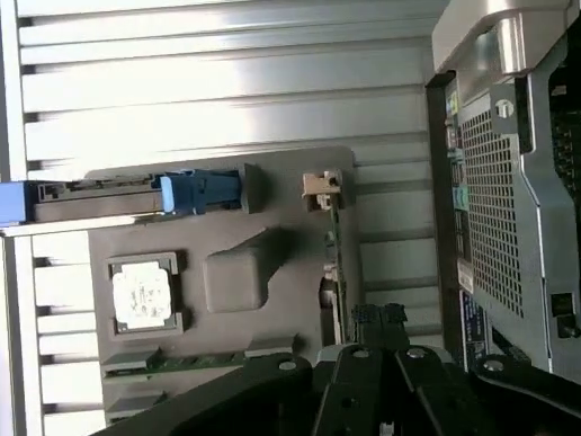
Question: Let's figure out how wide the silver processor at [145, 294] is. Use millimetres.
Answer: Approx. 44 mm

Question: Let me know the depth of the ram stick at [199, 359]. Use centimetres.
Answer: Approx. 34.8 cm

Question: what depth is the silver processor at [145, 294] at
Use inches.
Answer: Approx. 13.2 in

